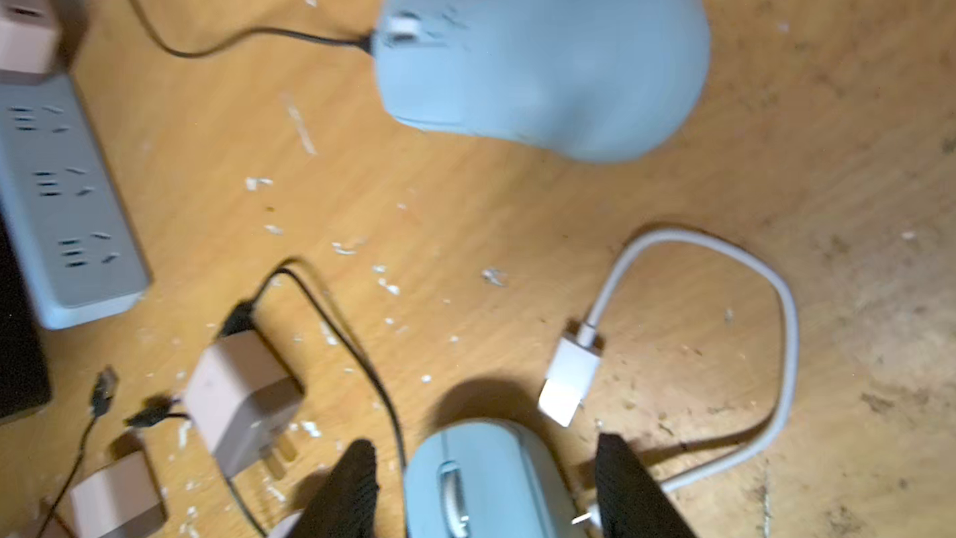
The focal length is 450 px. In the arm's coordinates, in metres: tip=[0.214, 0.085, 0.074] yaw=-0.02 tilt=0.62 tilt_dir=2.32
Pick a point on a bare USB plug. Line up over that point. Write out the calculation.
Bare USB plug: at (569, 377)
Going straight down, the gripper lands at: (560, 360)
Gap right in the image ≈ 0.003 m
Gap up in the image ≈ -0.006 m
Image right, in the arm's axes = (cos(yaw), sin(yaw)) = (cos(-0.02), sin(-0.02)) = (1.000, -0.020)
Image up, in the arm's axes = (-sin(yaw), cos(yaw)) = (0.020, 1.000)
Move = gap right × image right + gap up × image up = 0.003 × (1.000, -0.020) + (-0.006) × (0.020, 1.000) = (0.003, -0.006) m
New position = tip + move = (0.214, 0.085) + (0.003, -0.006) = (0.217, 0.079) m
Distance to move = √(0.003² + (-0.006)²) = 0.007 m
Lined up before the move (within 0.02 m)? 0.007 < 0.02, so yes
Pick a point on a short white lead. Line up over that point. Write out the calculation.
Short white lead: at (794, 342)
Going straight down, the gripper lands at: (560, 360)
Gap right in the image ≈ 0.066 m
Gap up in the image ≈ 0.013 m
Image right, in the arm's axes = (cos(yaw), sin(yaw)) = (cos(-0.02), sin(-0.02)) = (1.000, -0.020)
Image up, in the arm's axes = (-sin(yaw), cos(yaw)) = (0.020, 1.000)
Move = gap right × image right + gap up × image up = 0.066 × (1.000, -0.020) + 0.013 × (0.020, 1.000) = (0.066, 0.012) m
New position = tip + move = (0.214, 0.085) + (0.066, 0.012) = (0.280, 0.097) m
Distance to move = √(0.066² + 0.012²) = 0.067 m
Lined up before the move (within 0.02 m)? 0.067 ≥ 0.02, so no
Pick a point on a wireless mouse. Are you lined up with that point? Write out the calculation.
Wireless mouse: at (538, 45)
Going straight down, the gripper lands at: (560, 360)
Gap right in the image ≈ 0.002 m
Gap up in the image ≈ 0.089 m
Image right, in the arm's axes = (cos(yaw), sin(yaw)) = (cos(-0.02), sin(-0.02)) = (1.000, -0.020)
Image up, in the arm's axes = (-sin(yaw), cos(yaw)) = (0.020, 1.000)
Move = gap right × image right + gap up × image up = 0.002 × (1.000, -0.020) + 0.089 × (0.020, 1.000) = (0.004, 0.089) m
New position = tip + move = (0.214, 0.085) + (0.004, 0.089) = (0.218, 0.174) m
Distance to move = √(0.004² + 0.089²) = 0.089 m
Lined up (within 0.02 m)? 0.089 ≥ 0.02, so no
